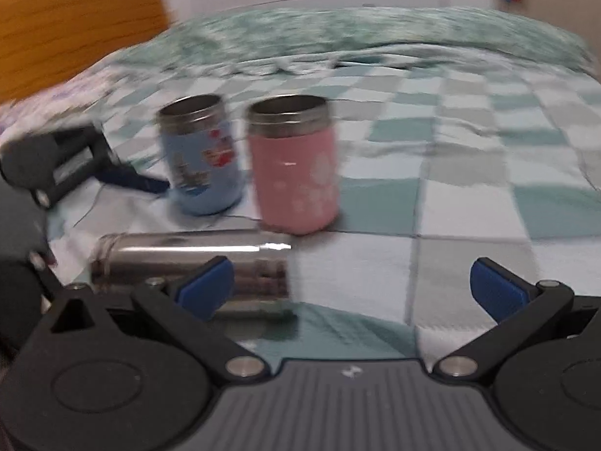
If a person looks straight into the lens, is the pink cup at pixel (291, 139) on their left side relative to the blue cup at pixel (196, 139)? Yes.
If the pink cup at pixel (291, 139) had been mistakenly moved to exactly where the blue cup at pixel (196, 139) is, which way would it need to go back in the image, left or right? Right.
